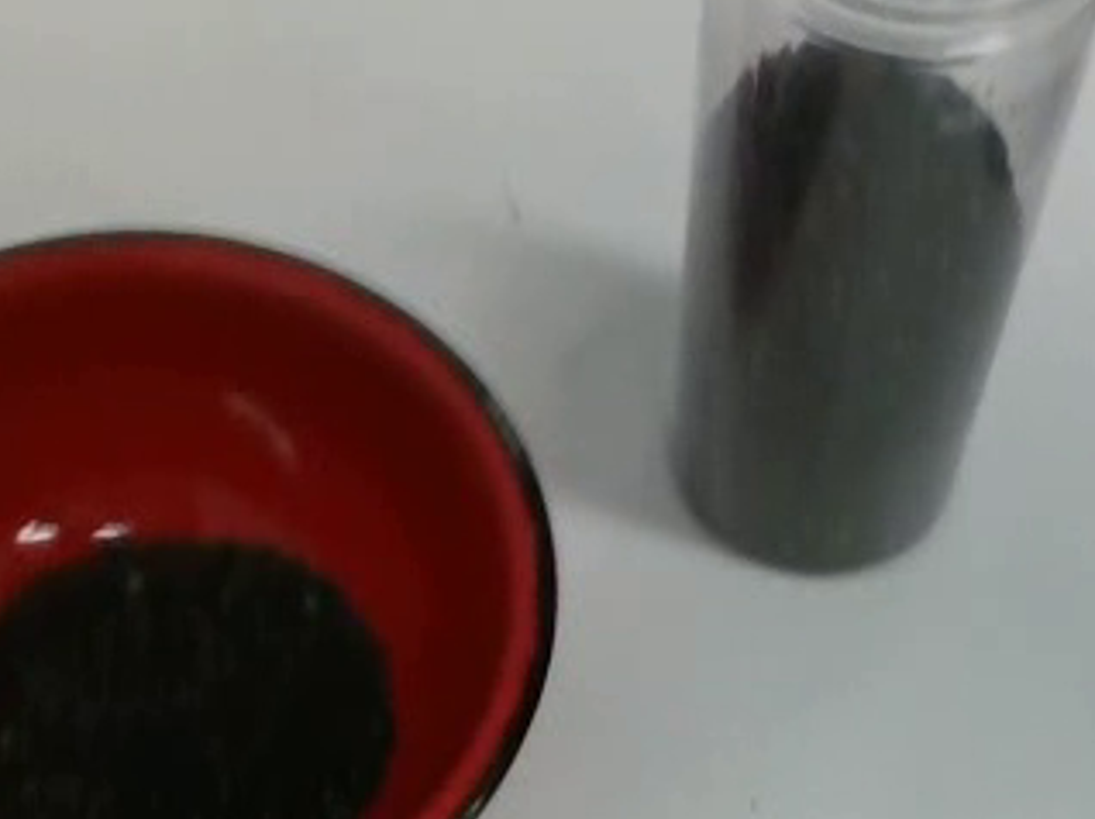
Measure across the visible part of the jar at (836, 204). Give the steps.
Actual size ≈ 6.0 cm
Edge pixels: (689, 193), (1033, 220)
Apparent size = √((1033 − 689)² + (220 − 193)²) = 345 px
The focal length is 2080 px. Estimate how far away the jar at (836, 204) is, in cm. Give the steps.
Distance from the camera = focal length × actual size ÷ apparent size = 2080 × 6.0 ÷ 345 = 36.2 cm
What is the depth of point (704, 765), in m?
0.425
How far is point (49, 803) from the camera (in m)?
0.401
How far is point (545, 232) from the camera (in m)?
0.481
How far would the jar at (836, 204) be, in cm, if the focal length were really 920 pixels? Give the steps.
Distance from the camera = focal length × actual size ÷ apparent size = 920 × 6.0 ÷ 345 = 16.0 cm
